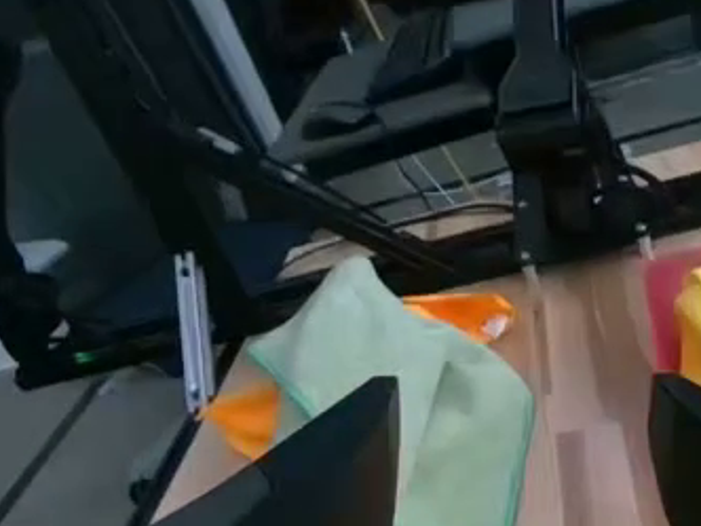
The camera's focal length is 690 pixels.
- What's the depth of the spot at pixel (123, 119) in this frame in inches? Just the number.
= 24.9
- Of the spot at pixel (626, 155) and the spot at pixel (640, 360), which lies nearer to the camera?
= spot at pixel (640, 360)
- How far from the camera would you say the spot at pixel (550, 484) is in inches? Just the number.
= 16.2
